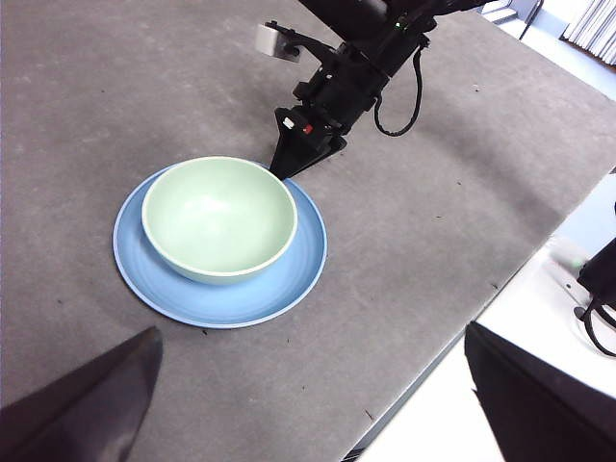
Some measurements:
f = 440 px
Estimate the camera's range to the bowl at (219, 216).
457 mm
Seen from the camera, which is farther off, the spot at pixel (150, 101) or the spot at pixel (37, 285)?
The spot at pixel (150, 101)
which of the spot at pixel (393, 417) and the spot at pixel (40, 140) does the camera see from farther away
The spot at pixel (40, 140)
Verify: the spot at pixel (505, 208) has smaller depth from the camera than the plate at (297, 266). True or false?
False
